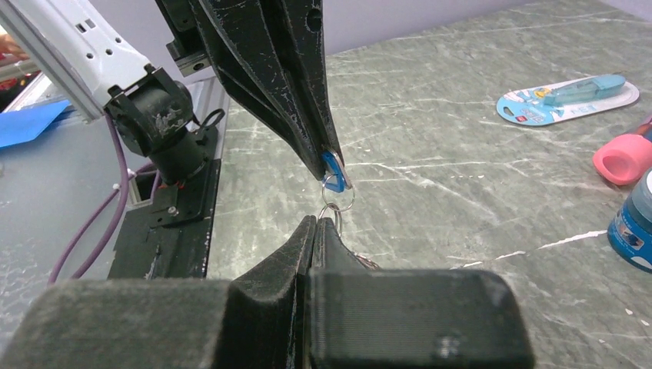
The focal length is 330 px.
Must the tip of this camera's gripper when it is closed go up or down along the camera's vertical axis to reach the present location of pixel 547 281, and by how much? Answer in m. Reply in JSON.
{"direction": "down", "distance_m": 0.066}

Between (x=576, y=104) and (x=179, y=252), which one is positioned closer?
(x=179, y=252)

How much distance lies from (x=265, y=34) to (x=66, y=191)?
0.548m

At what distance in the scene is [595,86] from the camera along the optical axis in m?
0.419

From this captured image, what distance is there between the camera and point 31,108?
2.609 ft

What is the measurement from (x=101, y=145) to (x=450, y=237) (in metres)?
0.600

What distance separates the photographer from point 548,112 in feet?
1.393

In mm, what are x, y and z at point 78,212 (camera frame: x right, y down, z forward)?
(-363, 42, 473)

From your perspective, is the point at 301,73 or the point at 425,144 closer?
the point at 301,73

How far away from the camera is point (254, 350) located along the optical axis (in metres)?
0.044

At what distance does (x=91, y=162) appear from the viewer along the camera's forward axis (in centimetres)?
55.7

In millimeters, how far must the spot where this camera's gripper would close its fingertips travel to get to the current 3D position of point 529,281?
234

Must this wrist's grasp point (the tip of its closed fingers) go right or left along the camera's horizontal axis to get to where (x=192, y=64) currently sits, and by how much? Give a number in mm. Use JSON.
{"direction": "left", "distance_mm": 68}

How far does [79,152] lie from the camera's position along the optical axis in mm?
588

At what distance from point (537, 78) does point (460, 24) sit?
0.236 metres

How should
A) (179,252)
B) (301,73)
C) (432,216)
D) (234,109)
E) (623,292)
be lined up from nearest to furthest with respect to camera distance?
(301,73) → (623,292) → (432,216) → (179,252) → (234,109)

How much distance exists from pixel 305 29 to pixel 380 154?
0.307m

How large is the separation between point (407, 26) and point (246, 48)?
0.635 m

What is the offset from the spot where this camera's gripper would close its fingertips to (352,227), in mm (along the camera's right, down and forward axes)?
(28, 30, 215)

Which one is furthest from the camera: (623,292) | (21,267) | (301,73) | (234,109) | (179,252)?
(234,109)

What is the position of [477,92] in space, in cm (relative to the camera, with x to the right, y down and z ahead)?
(21.3, -13.2, 48.5)

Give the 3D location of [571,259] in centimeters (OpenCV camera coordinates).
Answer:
(21.3, 6.8, 29.3)

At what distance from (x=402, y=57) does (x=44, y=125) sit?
72.6cm

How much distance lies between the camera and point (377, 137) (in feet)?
1.517

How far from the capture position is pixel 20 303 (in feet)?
1.243

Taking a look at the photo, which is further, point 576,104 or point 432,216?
point 576,104

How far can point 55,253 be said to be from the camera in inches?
16.69
